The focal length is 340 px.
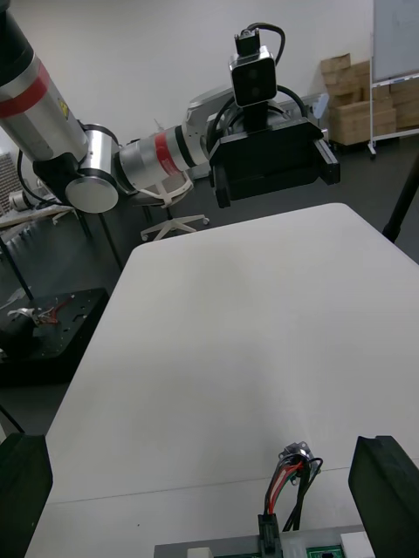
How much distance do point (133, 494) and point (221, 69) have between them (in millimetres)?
4975

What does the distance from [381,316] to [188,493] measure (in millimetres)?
437

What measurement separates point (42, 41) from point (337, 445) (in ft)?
17.862

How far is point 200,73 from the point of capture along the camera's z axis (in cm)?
441.4

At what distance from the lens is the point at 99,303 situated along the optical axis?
2.124 metres

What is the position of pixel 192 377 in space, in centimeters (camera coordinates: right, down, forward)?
(-2.1, 16.8, 59.3)

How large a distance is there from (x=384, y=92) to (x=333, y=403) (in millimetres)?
4840

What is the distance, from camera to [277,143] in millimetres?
351

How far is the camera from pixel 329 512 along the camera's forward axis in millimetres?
358

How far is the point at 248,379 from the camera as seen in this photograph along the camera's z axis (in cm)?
55.6

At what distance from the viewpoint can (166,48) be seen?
427.9 cm

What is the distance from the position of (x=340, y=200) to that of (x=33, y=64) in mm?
3322

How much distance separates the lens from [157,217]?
386.5 centimetres

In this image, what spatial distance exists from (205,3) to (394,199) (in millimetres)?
3252

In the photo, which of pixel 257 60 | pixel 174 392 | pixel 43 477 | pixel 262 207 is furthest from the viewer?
pixel 262 207

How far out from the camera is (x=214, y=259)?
98.2 cm

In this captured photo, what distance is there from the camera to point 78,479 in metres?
0.469

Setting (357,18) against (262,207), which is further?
(357,18)

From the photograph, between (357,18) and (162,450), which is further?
(357,18)

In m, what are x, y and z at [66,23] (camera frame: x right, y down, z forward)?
(-1.688, -3.144, 4.155)

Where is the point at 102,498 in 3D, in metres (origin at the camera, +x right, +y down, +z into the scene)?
(-0.131, 0.282, 0.437)

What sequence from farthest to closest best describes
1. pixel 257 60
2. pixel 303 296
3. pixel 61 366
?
pixel 61 366
pixel 303 296
pixel 257 60

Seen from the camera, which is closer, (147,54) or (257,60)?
(257,60)
